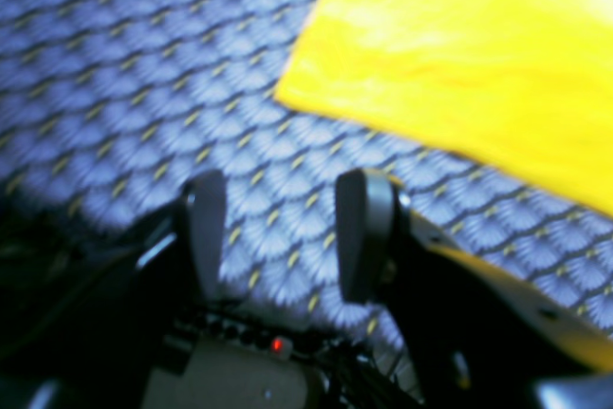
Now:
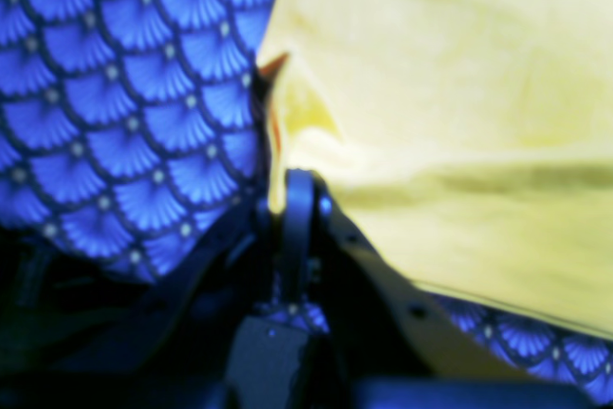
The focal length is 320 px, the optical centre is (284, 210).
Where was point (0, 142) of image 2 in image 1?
[104, 166]
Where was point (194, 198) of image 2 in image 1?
[240, 213]
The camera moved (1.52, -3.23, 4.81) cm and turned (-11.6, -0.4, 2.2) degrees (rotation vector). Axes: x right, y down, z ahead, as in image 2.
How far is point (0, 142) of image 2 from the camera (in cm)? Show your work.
In image 1: (104, 166)
Lens distortion: small
With the camera's turn undone = (104, 166) rotated by (11.6, 0.4, -2.2) degrees = (95, 105)
Shift in x = 95 - 0 = 95 px
Pixels from centre = 95 - 284 = -189 px
Depth = (focal length * move right - pixels from centre * move ahead) / shift = (320 * 1.52 - (-189) * 4.81) / 95 = (486.4 - (-909.09)) / 95 = 1395.49 / 95 = 14.7 cm
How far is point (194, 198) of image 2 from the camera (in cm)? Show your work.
In image 1: (240, 213)
Lens distortion: small
With the camera's turn undone = (240, 213) rotated by (11.6, 0.4, -2.2) degrees = (240, 149)
Shift in y = 149 - 198 = -49 px
Pixels from centre = 149 - 210 = -61 px
Depth = (focal length * move down - pixels from centre * move ahead) / shift = (320 * (-3.23) - (-61) * 4.81) / (-49) = (-1033.6 - (-293.41)) / (-49) = -740.19 / (-49) = 15.1 cm
